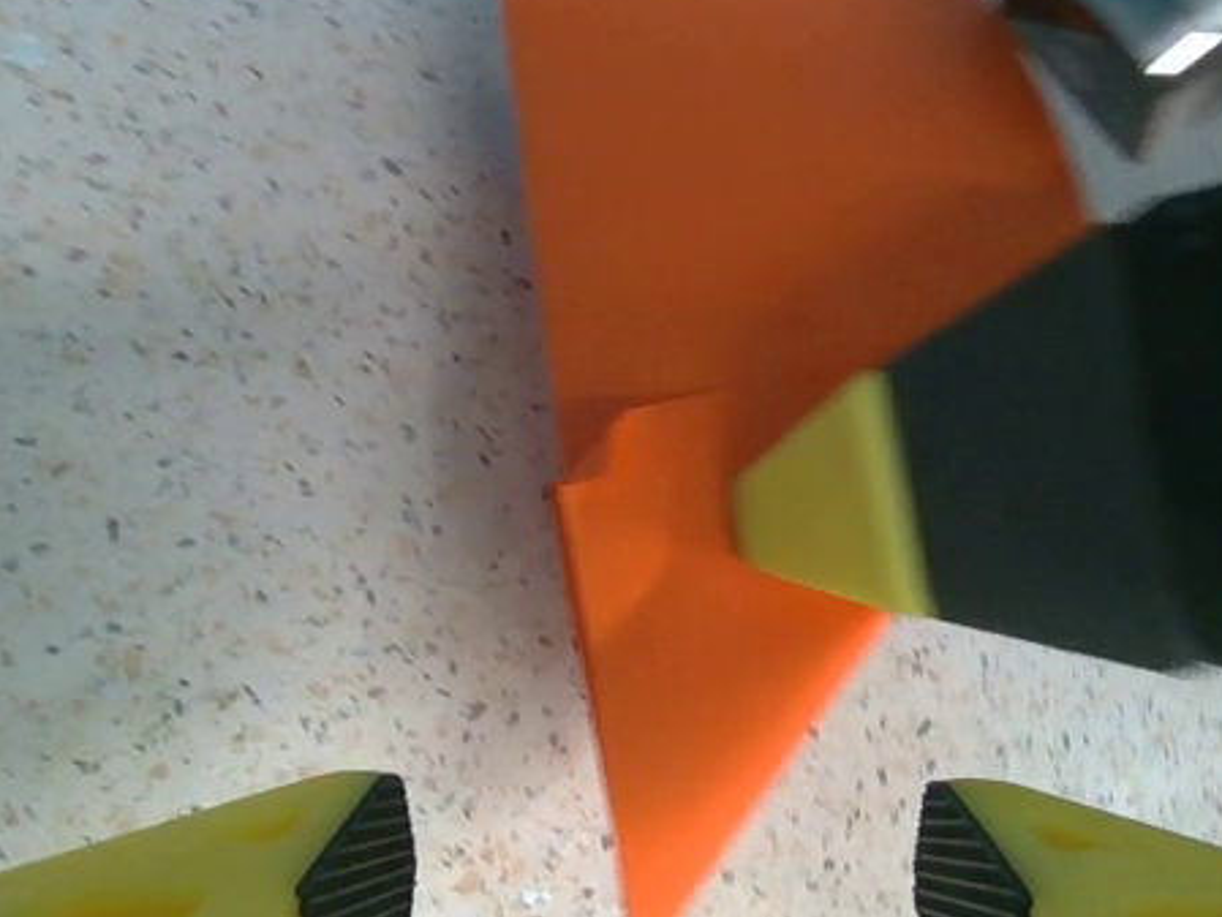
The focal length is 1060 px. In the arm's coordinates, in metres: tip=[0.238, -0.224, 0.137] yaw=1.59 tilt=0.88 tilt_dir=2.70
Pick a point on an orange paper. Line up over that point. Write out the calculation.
Orange paper: pixel (793, 151)
Where the gripper would land: (352, 786)
Error right in the picture: about 0.063 m
Error up in the picture: about 0.121 m
Picture right, in the arm's axes = (cos(yaw), sin(yaw)) = (cos(1.59), sin(1.59)) = (-0.019, 1.000)
Picture up, in the arm's axes = (-sin(yaw), cos(yaw)) = (-1.000, -0.019)
Move = error right * picture right + error up * picture up = 0.063 * (-0.019, 1.000) + 0.121 * (-1.000, -0.019) = (-0.122, 0.061) m
Goal = tip + move = (0.238, -0.224) + (-0.122, 0.061) = (0.116, -0.163) m
Length of the move = sqrt((-0.122)^2 + 0.061^2) = 0.136 m
Already lined up (within 0.02 m)? 0.136 >= 0.02, so no
